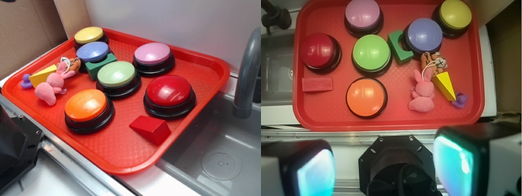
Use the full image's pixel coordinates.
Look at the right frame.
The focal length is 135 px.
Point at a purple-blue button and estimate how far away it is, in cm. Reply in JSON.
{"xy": [424, 35], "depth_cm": 26.1}
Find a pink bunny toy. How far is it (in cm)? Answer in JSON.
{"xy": [421, 92], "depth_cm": 25.9}
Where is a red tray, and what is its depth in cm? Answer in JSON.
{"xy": [396, 116], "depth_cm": 29.1}
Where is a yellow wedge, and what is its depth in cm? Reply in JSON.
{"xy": [445, 85], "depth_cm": 26.3}
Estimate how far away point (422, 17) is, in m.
0.303
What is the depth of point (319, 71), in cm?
28.5
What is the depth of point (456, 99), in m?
0.265
